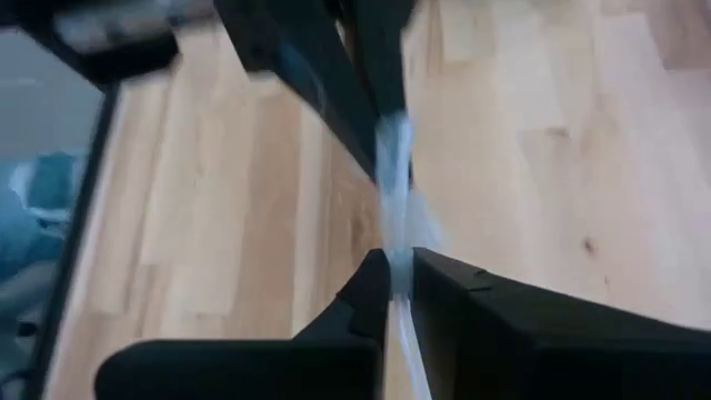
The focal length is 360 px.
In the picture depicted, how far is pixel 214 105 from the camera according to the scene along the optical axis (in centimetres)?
33.4

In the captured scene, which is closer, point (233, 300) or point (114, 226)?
point (233, 300)

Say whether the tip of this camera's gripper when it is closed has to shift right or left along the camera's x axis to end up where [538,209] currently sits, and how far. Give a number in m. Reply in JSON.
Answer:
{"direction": "right", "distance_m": 0.125}

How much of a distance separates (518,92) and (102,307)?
381 mm

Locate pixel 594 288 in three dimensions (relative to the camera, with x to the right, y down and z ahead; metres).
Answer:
(0.164, 0.059, 0.246)

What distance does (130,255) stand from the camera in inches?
11.54

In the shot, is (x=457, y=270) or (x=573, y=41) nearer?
(x=457, y=270)

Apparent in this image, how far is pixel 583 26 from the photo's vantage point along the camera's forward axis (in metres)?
0.318

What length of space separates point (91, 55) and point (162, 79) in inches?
10.29

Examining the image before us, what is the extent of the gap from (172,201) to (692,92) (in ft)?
1.430

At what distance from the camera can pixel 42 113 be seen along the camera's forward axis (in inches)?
47.46

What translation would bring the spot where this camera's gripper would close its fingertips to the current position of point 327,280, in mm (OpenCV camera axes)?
(-34, 40, 160)

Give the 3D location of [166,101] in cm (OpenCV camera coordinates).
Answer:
(-18.4, -9.7, 34.3)

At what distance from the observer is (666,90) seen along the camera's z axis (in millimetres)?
289

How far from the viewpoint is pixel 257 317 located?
26.5 centimetres

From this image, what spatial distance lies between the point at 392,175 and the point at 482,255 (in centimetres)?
18.0

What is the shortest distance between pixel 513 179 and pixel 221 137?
251 mm

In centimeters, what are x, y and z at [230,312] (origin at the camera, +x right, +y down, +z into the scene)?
(-9.6, 8.3, 26.8)

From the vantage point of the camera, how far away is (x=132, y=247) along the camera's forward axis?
29.5cm

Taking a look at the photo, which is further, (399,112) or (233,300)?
(233,300)

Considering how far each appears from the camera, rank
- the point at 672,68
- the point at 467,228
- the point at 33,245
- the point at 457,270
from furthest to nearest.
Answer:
1. the point at 33,245
2. the point at 672,68
3. the point at 467,228
4. the point at 457,270

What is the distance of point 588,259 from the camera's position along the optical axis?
0.829 ft

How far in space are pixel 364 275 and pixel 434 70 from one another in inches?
11.02

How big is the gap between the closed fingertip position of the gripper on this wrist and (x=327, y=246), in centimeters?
17.2

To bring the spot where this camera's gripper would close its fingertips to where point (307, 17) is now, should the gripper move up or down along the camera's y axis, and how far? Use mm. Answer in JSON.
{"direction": "up", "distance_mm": 71}

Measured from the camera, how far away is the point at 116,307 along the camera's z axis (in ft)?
0.917

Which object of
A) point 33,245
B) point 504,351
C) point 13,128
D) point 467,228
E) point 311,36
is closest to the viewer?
point 504,351
